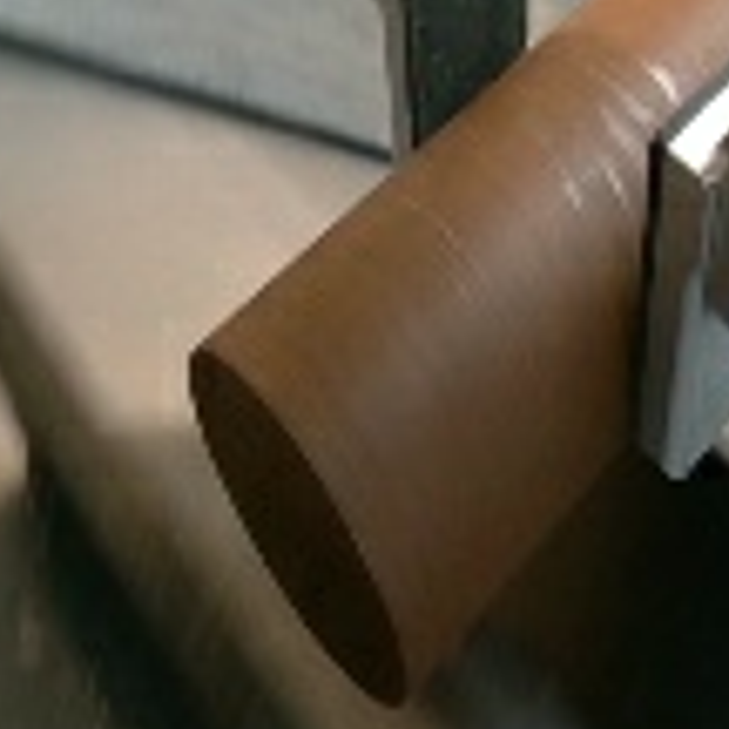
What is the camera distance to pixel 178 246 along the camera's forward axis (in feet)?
0.926

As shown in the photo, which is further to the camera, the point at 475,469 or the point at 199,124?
the point at 199,124

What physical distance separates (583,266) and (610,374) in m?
0.010

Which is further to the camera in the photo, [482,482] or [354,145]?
[354,145]

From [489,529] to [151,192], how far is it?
201 millimetres

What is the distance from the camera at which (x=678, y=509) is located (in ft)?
0.603

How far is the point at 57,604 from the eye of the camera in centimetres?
17.0

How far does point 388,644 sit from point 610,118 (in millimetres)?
53

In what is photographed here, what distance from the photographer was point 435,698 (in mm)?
182

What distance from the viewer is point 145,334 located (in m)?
0.243

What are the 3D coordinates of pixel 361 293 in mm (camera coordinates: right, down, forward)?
(0, -6, 115)

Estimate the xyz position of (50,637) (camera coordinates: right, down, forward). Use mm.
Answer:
(-46, 31, 163)

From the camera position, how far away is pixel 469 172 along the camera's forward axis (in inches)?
4.80

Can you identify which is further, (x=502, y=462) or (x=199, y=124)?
(x=199, y=124)

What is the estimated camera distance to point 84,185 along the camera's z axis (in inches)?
11.09

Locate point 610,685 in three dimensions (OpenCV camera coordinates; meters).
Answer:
(0.046, 0.045, 0.192)

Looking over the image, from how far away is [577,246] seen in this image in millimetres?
119

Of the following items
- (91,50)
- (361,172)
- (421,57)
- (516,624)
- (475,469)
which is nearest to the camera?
(475,469)

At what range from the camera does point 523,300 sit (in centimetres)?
11.6

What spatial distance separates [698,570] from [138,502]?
0.328ft

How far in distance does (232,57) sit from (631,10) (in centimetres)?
25.8

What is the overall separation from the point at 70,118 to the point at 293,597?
0.675ft

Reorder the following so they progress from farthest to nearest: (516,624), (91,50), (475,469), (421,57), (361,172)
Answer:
(361,172) → (91,50) → (516,624) → (421,57) → (475,469)
